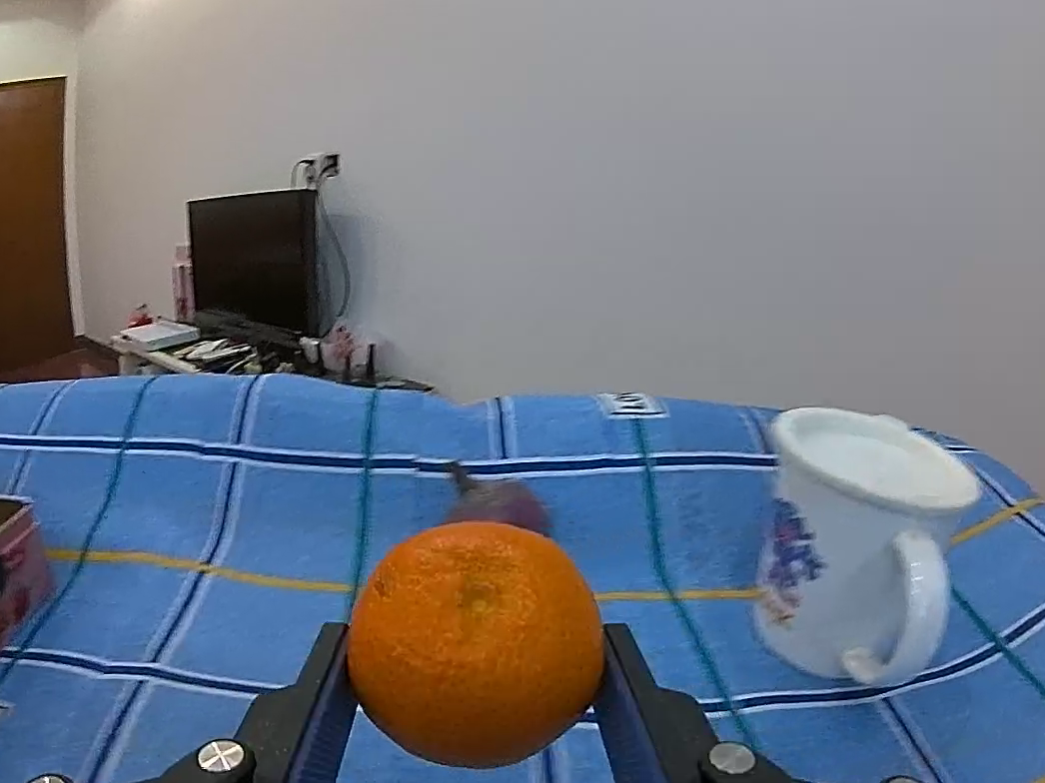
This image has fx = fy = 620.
The actual distance between the orange at pixel 477,628 and the white mug at pixel 871,501 is close to 17.8 centimeters.
The real width of the orange at pixel 477,628 is roughly 4.4 centimeters.
In terms of distance to the camera, between the orange at pixel 477,628 and the white mug the larger belongs to the white mug.
